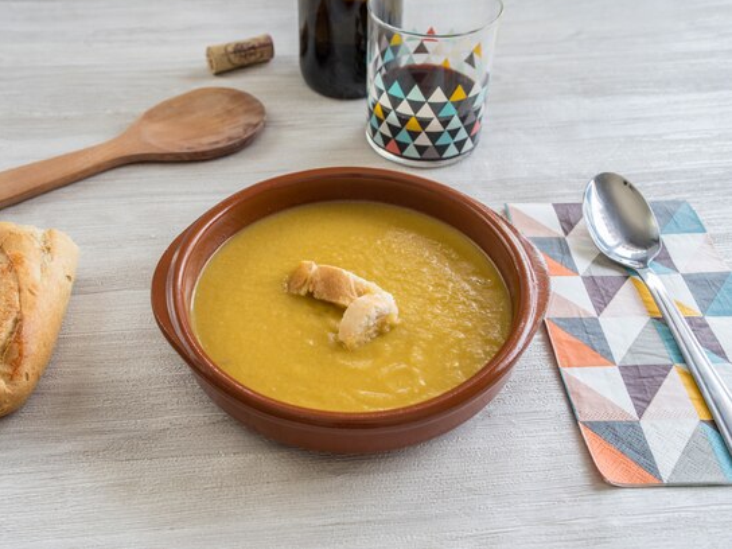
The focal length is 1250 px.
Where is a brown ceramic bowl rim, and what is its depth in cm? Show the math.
Location: (319, 415)
Edges: (152, 299), (540, 318)
Size in pixels = √((540 − 152)² + (318 − 299)²) = 388 px
Actual size ≈ 16.1 cm
Depth = focal length × actual size / size in pixels = 1250 × 16.1 / 388 = 51.9 cm
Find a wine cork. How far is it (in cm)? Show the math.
Location: (240, 54)
Edges: (209, 61), (272, 46)
Size in pixels = √((272 − 209)² + (61 − 46)²) = 65 px
Actual size ≈ 4.1 cm
Depth = focal length × actual size / size in pixels = 1250 × 4.1 / 65 = 78.8 cm
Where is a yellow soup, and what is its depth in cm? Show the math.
Location: (308, 326)
Edges: (193, 307), (510, 307)
Size in pixels = 510 − 193 = 317 px
Actual size ≈ 14.2 cm
Depth = focal length × actual size / size in pixels = 1250 × 14.2 / 317 = 56.0 cm
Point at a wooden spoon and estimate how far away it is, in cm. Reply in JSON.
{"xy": [140, 141], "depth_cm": 70.8}
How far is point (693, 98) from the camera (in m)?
0.758
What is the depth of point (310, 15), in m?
0.732
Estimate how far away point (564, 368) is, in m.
0.562
